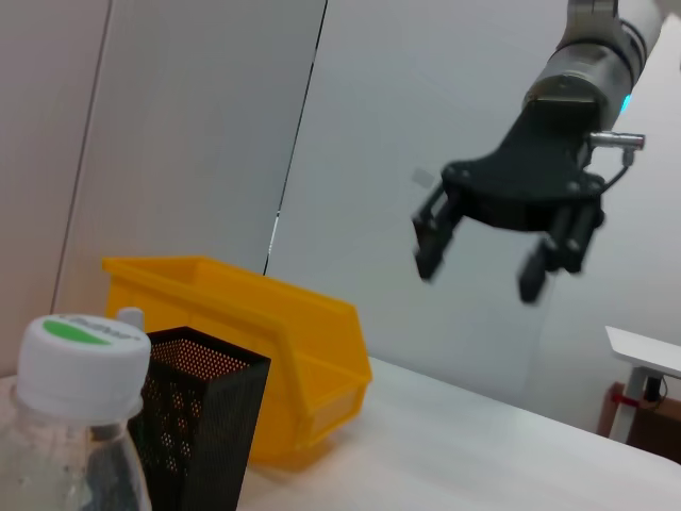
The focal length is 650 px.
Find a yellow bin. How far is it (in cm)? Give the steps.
Location: (305, 330)
Opposite edges: (177, 258), (343, 423)
Size in pixels = sqrt((343 - 177)**2 + (423 - 258)**2) = 234 px
Real size ~ 22.7 cm
Depth = focal length * real size / size in pixels = 650 * 22.7 / 234 = 63.1 cm
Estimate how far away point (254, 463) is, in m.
0.515
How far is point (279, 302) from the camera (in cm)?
62.7
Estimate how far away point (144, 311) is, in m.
0.536
